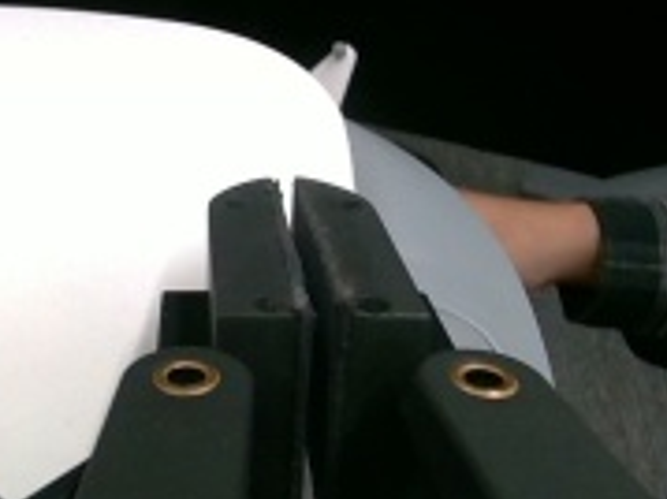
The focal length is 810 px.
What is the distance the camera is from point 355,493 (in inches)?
3.35

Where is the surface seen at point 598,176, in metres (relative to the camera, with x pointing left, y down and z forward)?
(-0.441, -0.127, 1.445)

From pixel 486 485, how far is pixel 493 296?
103mm

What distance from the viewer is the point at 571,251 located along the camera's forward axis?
441 mm

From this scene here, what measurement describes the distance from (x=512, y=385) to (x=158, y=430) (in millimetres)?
31

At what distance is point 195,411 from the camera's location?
67 millimetres

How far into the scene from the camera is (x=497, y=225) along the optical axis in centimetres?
44.0

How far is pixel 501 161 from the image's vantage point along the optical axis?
1.464 m

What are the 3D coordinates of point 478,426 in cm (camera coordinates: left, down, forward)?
(-1.1, 1.4, 6.9)

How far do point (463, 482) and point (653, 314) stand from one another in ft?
1.348

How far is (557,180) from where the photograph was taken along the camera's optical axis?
1471 millimetres

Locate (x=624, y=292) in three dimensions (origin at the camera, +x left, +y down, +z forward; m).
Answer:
(-0.146, 0.021, 0.441)

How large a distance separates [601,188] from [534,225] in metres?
1.077

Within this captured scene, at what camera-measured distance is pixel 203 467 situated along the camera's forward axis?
2.40 inches

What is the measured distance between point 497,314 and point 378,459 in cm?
8.0

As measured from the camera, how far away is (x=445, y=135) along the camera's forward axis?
1.427 metres

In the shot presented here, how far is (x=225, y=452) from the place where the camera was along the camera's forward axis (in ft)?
0.206
